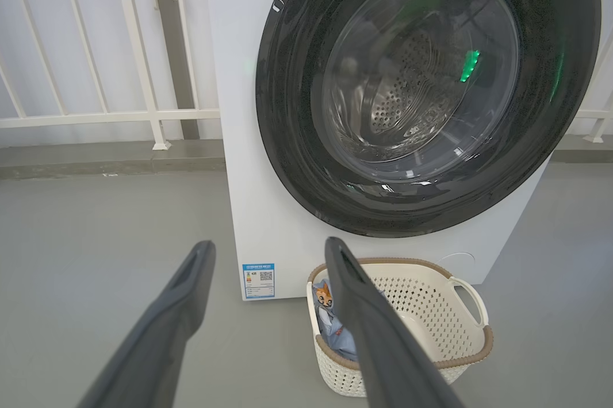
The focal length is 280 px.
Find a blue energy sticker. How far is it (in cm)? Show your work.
Location: (257, 272)
Opposite edges: (243, 281), (274, 281)
Span in pixels = 274 - 243 = 31 px
True span ~ 6.4 cm
Depth = focal length * true span / span in pixels = 280 * 6.4 / 31 = 57.8 cm
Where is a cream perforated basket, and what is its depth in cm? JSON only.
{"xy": [418, 285], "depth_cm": 58.3}
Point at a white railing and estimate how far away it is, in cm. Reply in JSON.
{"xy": [154, 115], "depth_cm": 113.0}
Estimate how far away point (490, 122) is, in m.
0.451
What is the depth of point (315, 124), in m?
0.431
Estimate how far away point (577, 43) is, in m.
0.350
